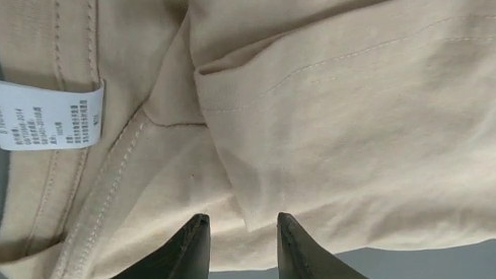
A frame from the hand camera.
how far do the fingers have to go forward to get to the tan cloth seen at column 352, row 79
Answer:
0.033 m or so.
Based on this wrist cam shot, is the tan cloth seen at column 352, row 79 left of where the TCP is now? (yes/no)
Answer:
No
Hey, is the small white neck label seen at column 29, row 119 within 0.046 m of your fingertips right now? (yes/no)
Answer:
No
